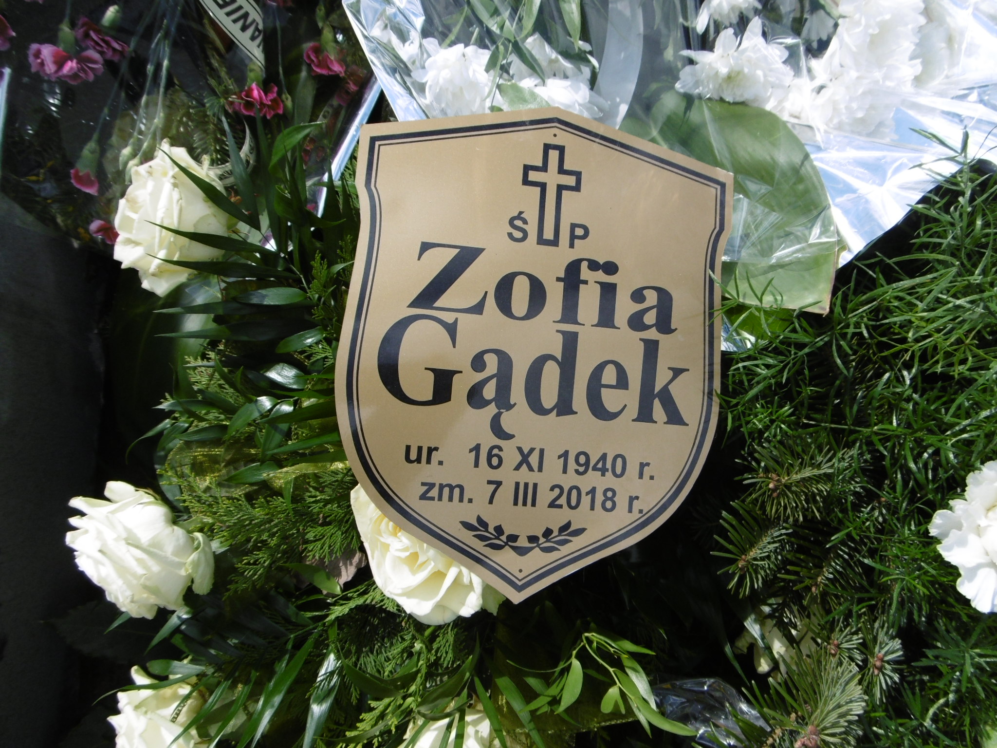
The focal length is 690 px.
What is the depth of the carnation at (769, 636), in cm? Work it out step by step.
Opposite edges: (733, 646), (815, 646)
Real size: about 5.4 cm
Apparent size = 815 - 733 = 82 px
Depth = focal length * real size / apparent size = 690 * 5.4 / 82 = 45.4 cm
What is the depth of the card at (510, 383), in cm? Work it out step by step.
Opposite edges: (520, 110), (520, 601)
Real size: about 26.4 cm
Apparent size = 601 - 110 = 491 px
Depth = focal length * real size / apparent size = 690 * 26.4 / 491 = 37.1 cm
